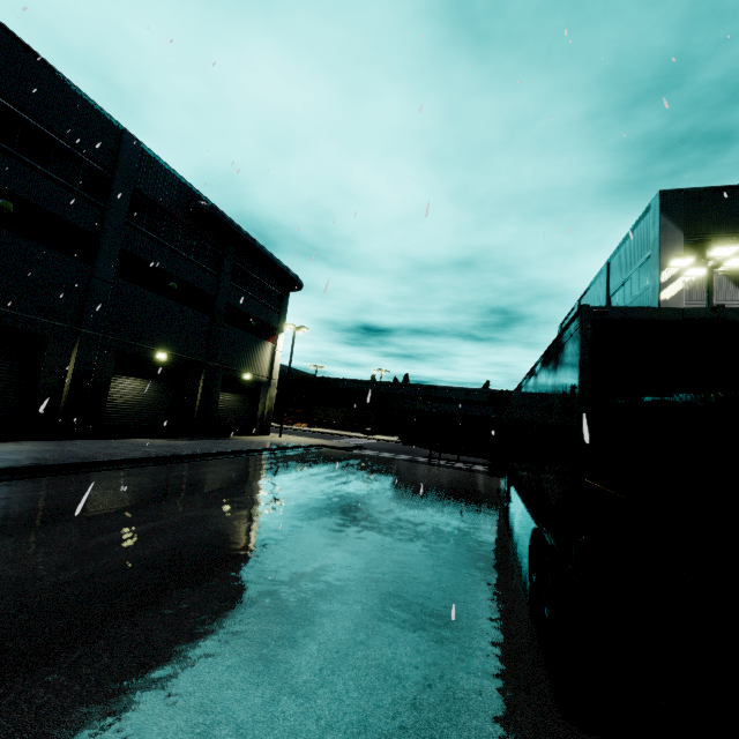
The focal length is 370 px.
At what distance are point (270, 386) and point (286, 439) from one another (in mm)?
4741

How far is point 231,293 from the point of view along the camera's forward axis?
26328mm

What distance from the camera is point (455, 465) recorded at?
87.1 ft

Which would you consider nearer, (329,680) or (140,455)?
(329,680)

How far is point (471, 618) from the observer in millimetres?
5180

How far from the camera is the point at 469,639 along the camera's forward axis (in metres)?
4.66

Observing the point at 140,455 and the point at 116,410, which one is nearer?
the point at 140,455

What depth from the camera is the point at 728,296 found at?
16812 mm

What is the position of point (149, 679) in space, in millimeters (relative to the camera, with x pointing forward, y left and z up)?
(3420, 2036, -2870)

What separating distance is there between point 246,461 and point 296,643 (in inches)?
571

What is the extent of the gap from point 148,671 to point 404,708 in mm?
2446

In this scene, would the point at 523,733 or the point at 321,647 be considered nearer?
the point at 523,733

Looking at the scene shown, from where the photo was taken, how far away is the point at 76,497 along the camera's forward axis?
8891 millimetres

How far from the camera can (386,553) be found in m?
7.36

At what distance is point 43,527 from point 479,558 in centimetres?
840

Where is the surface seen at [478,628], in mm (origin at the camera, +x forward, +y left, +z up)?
(4930, -1456, -3458)

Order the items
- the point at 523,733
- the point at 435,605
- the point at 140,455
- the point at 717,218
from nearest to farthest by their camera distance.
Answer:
the point at 523,733 < the point at 435,605 < the point at 140,455 < the point at 717,218

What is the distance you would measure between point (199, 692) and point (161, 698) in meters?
0.31

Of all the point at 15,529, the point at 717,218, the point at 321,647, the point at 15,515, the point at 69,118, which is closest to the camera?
the point at 321,647

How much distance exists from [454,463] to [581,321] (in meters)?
25.8

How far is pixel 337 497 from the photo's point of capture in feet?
39.5

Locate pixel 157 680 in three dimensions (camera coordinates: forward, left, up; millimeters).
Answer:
(3416, 1959, -2877)

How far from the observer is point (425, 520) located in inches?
406
